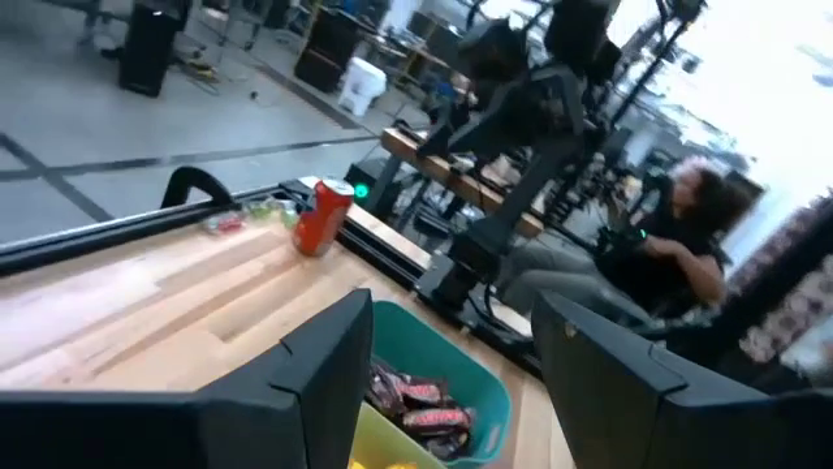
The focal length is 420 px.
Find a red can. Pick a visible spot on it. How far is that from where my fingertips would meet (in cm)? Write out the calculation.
Where the fingertips would meet: pixel (458, 311), depth ≈ 11.0 cm
Red can: pixel (316, 228), depth ≈ 66.2 cm
Forward = object depth - fingertip depth = 66.2 - 11.0 = 55.2 cm
Right of the fingertips ≈ -17.0 cm
Down from the fingertips ≈ -3.4 cm
Distance = √(forward² + right² + down²) = √(55.2² + (-17.0)² + (-3.4)²) = 57.9 cm
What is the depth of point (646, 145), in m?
4.59
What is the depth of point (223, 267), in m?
0.56
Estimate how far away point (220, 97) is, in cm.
364.6
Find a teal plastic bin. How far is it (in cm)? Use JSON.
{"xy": [414, 349], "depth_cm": 54.3}
